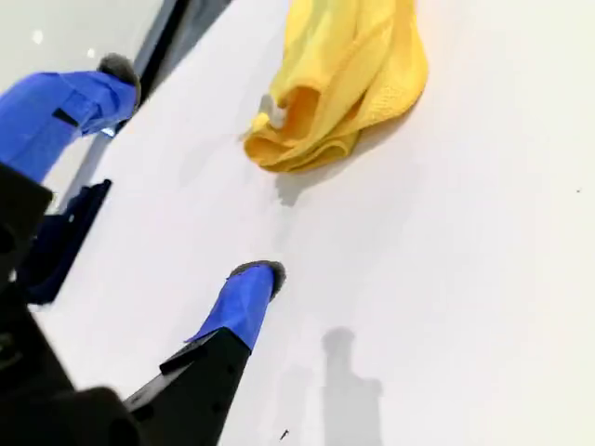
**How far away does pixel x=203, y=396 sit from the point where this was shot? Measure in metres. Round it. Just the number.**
0.09

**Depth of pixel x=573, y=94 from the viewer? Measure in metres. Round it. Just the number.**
0.19

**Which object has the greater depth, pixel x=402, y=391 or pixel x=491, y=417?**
pixel x=402, y=391

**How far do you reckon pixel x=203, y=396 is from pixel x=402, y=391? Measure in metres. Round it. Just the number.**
0.11

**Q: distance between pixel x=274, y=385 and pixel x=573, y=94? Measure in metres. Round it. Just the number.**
0.20

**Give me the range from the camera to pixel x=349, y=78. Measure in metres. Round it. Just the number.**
0.25

